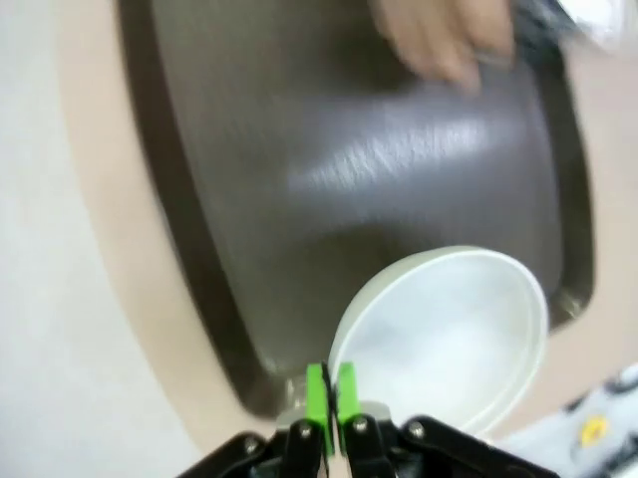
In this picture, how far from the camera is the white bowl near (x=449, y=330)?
158 mm
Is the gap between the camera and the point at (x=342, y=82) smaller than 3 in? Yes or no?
no
